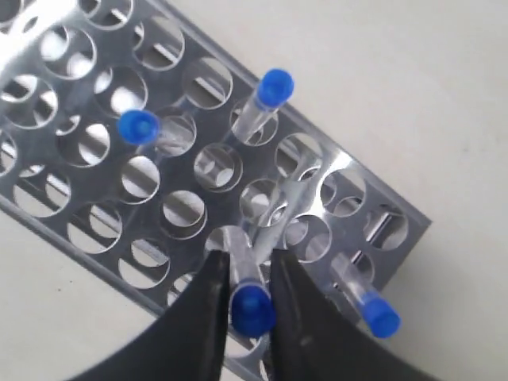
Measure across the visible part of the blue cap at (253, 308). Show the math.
Real span ≈ 1.3 cm
Opposite edges: (253, 285), (253, 337)
Span in the image = 337 − 285 = 52 px
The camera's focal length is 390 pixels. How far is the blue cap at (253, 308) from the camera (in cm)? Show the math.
Distance = focal length × real span / span in the image = 390 × 1.3 / 52 = 9.8 cm
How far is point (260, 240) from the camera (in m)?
0.178
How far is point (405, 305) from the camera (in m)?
0.282
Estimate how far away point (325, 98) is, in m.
0.269
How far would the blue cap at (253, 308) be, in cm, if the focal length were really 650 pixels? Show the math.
Distance = focal length × real span / span in the image = 650 × 1.3 / 52 = 16.2 cm
